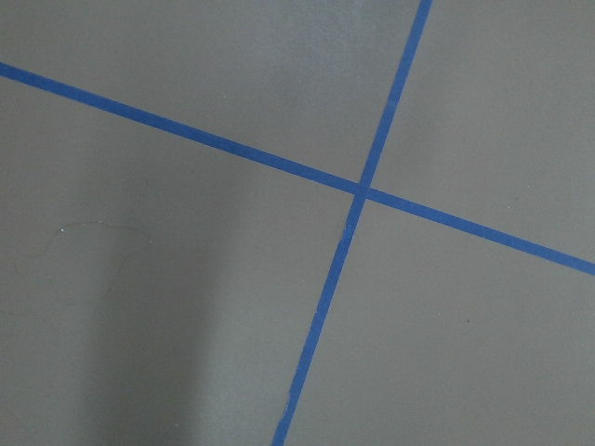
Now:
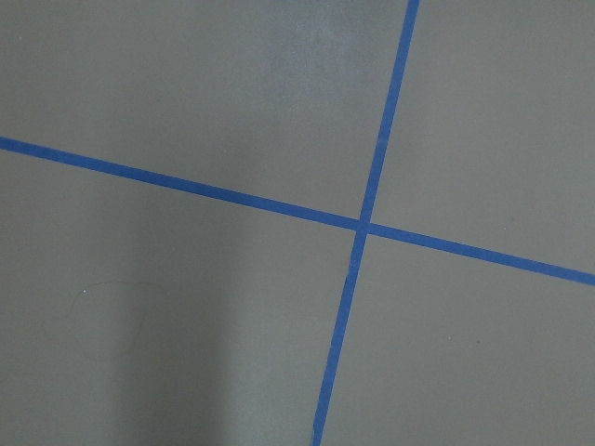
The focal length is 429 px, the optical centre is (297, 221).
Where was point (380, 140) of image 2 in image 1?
[389, 103]
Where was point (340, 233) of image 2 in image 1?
[338, 195]
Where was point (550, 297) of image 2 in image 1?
[545, 283]
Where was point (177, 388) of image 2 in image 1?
[152, 341]
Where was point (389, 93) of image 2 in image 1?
[403, 53]
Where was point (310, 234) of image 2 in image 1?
[306, 194]
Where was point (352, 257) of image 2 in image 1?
[348, 222]
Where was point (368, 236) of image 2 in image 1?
[366, 201]
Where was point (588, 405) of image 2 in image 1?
[571, 395]
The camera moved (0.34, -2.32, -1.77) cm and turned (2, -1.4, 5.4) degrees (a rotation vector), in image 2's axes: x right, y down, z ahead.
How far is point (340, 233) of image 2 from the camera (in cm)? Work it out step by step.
In image 1: (338, 195)
Lens distortion: small
With the camera's turn undone = (338, 195) rotated by (-2, 1.4, -5.4) degrees = (347, 206)
Disparity in y = 206 - 233 = -27 px
Pixels from centre = 206 - 221 = -15 px
Depth = (focal length · move down - pixels from centre · move ahead) / disparity = (429 · (-2.32) - (-15) · (-1.77)) / (-27) = (-995.28 - 26.55) / (-27) = -1021.83 / (-27) = 37.8 cm
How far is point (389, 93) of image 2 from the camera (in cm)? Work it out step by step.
In image 1: (403, 53)
Lens distortion: small
With the camera's turn undone = (403, 53) rotated by (-2, 1.4, -5.4) degrees = (397, 60)
Disparity in y = 60 - 93 = -33 px
Pixels from centre = 60 - 221 = -161 px
Depth = (focal length · move down - pixels from centre · move ahead) / disparity = (429 · (-2.32) - (-161) · (-1.77)) / (-33) = (-995.28 - 284.97) / (-33) = -1280.25 / (-33) = 38.8 cm
